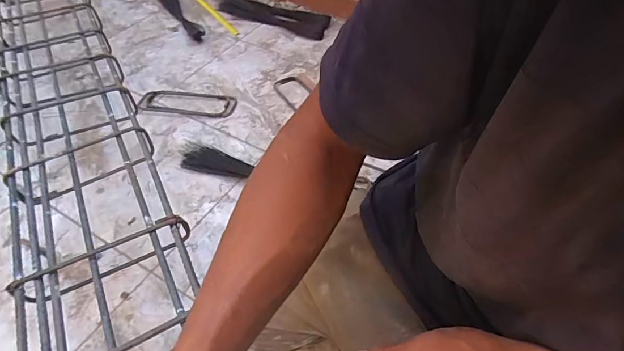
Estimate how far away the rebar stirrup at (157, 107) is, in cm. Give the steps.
Edges: (140, 100), (235, 108)
Actual size ≈ 28.3 cm
Size in pixels = √((235 − 140)² + (108 − 100)²) = 95 px
Focal length ≈ 370 px
Depth = focal length × actual size / size in pixels = 370 × 28.3 / 95 = 110.2 cm
